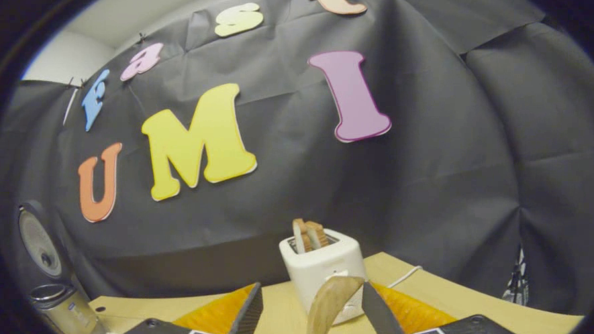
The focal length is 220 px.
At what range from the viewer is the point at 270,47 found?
667 mm

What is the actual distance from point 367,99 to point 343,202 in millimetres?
347

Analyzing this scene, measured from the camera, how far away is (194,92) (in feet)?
2.152

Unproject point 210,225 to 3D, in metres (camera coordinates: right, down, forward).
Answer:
(-0.249, 0.179, 0.574)

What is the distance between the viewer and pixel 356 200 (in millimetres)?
587

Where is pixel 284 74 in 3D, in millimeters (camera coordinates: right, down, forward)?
(-41, -331, 638)

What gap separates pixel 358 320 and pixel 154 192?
2.257 feet

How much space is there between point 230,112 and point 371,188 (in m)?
0.478

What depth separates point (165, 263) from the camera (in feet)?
1.821

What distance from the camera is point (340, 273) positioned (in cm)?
31.8

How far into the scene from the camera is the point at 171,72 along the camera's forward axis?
0.692 metres

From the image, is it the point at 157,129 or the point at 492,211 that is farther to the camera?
the point at 157,129

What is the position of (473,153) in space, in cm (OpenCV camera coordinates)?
(55.5, -8.4, 54.3)

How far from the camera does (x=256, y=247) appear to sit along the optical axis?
561 millimetres

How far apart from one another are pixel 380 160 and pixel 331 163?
138 millimetres

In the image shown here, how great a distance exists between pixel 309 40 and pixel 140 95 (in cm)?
67.6

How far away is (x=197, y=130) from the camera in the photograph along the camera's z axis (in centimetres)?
62.5

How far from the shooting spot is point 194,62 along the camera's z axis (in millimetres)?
690

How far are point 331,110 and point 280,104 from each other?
147 mm

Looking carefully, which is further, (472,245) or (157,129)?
(157,129)
